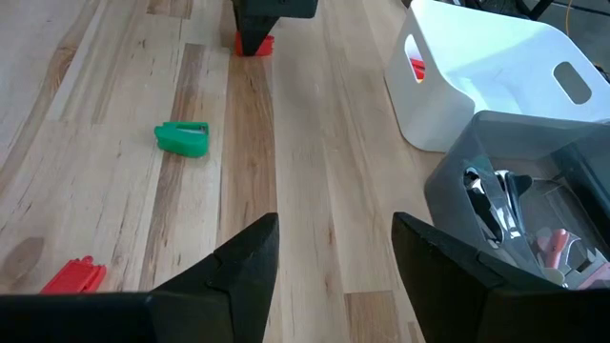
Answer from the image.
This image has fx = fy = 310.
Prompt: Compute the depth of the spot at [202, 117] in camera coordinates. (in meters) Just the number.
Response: 0.265

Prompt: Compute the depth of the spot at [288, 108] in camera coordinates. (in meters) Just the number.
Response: 0.295

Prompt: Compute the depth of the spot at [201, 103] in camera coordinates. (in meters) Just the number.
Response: 0.274

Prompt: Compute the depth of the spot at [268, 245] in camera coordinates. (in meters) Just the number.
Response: 0.087

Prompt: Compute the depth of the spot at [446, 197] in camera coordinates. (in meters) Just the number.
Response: 0.246

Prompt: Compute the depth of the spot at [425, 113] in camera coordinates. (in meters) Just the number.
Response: 0.275

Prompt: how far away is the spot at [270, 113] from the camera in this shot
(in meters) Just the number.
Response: 0.286

